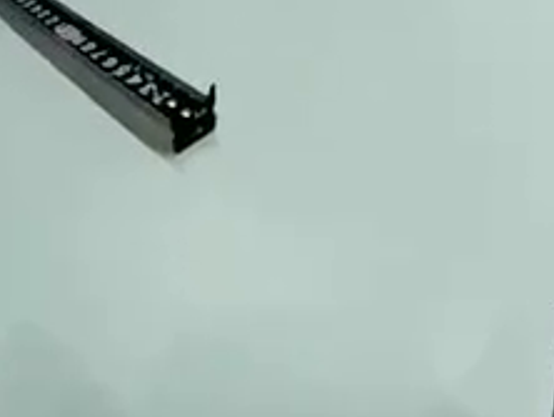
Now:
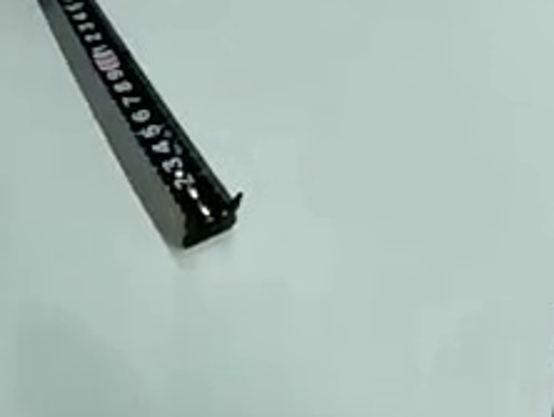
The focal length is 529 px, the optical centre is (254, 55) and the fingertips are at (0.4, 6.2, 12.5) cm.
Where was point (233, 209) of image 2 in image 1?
[211, 106]
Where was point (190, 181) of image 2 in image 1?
[167, 95]
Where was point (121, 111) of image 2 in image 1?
[91, 63]
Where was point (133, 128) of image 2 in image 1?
[106, 72]
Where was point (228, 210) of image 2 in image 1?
[206, 108]
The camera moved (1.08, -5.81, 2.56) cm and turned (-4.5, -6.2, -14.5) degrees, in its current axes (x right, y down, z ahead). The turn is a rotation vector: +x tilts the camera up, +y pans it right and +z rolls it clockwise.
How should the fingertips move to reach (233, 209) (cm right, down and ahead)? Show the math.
Same point in image 1: (211, 106)
Lens distortion: small
With the camera's turn undone = (211, 106) rotated by (4.5, 6.2, 14.5) degrees = (262, 59)
Shift in y = 59 − 209 = -150 px
Pixels from centre = 59 − 55 = 4 px
Depth = (focal length × move down − pixels from centre × move ahead) / shift = (529 × (-5.81) − 4 × 2.56) / (-150) = (-3073.49 − 10.24) / (-150) = -3083.73 / (-150) = 20.6 cm
Right of the camera ≈ -0.8 cm
Down from the camera ≈ 6.2 cm
Offset = (right, down, depth) − fingertips = (-0.8, 6.2, 20.6) − (0.4, 6.2, 12.5) = (-1.2, 0.0, 8.1) cm
Between the fingers? no
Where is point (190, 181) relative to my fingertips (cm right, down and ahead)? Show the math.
Same point in image 1: (167, 95)
Lens distortion: small
With the camera's turn undone = (167, 95) rotated by (4.5, 6.2, 14.5) degrees = (223, 38)
Shift in y = 38 − 181 = -143 px
Pixels from centre = 38 − 55 = -17 px
Depth = (focal length × move down − pixels from centre × move ahead) / shift = (529 × (-5.81) − (-17) × 2.56) / (-143) = (-3073.49 − (-43.52)) / (-143) = -3029.97 / (-143) = 21.2 cm
Right of the camera ≈ -2.6 cm
Down from the camera ≈ 5.2 cm
Offset = (right, down, depth) − fingertips = (-2.6, 5.2, 21.2) − (0.4, 6.2, 12.5) = (-3.0, -1.0, 8.7) cm
Between the fingers? no
